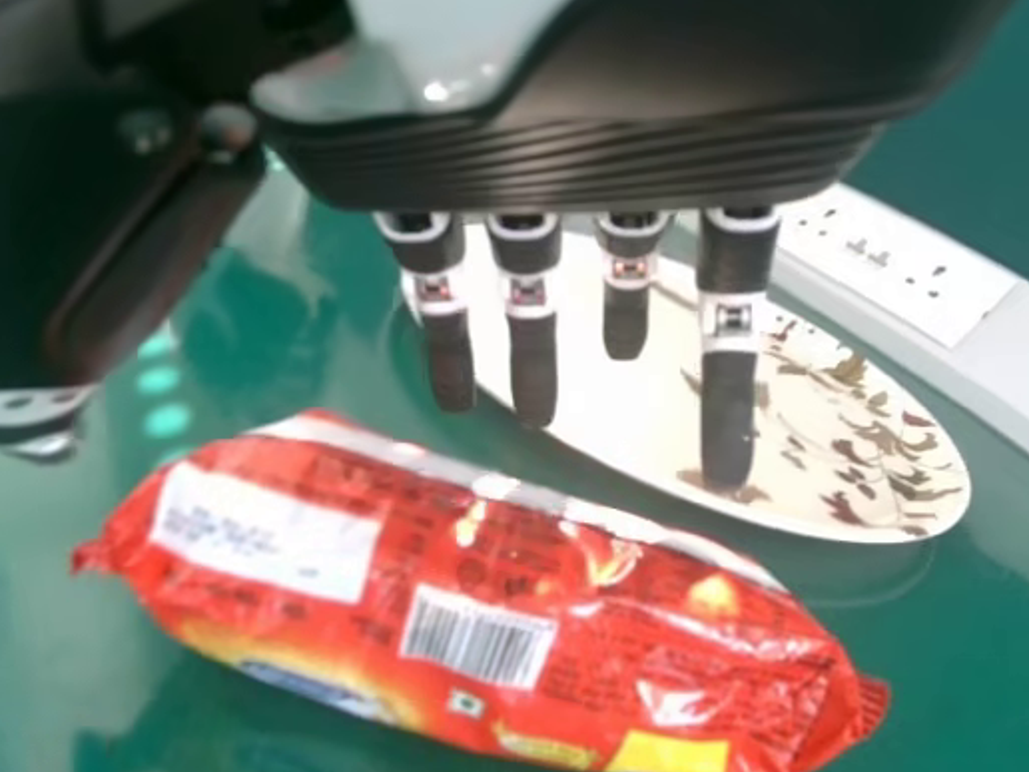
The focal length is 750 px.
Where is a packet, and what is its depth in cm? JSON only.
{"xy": [481, 617], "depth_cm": 12.7}
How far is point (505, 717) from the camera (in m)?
0.13
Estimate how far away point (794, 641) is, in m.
0.14
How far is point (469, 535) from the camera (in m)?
0.13
